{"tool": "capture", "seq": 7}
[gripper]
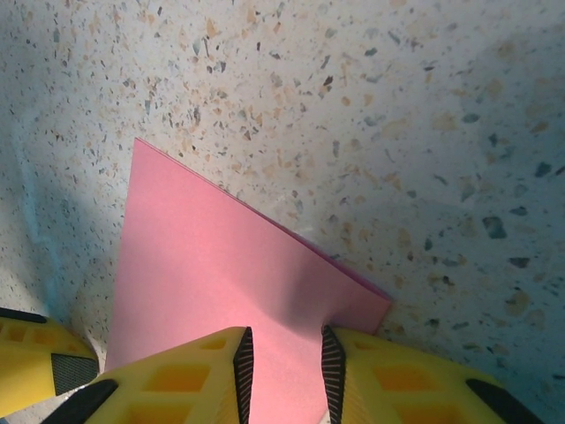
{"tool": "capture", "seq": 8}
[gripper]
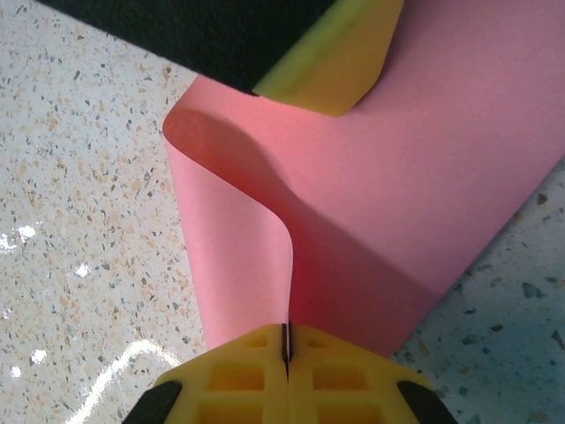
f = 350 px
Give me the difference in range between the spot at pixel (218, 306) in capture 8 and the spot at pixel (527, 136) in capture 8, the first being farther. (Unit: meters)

Just about 0.034 meters.

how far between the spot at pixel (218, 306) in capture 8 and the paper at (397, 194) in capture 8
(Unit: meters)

Around 0.065 meters, point to point.

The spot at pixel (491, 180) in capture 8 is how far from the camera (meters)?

0.080 meters.

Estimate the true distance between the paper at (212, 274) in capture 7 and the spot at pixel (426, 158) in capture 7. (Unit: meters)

My estimate is 0.074 meters.

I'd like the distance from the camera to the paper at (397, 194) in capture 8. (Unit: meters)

That's 0.089 meters.

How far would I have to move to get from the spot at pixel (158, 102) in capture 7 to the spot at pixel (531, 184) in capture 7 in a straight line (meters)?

Roughly 0.098 meters in a straight line.

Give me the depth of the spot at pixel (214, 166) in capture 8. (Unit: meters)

Its depth is about 0.111 meters.

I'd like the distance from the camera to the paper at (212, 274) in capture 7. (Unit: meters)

Around 0.112 meters.

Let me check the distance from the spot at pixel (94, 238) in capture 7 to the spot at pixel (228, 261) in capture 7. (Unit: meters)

I get 0.078 meters.

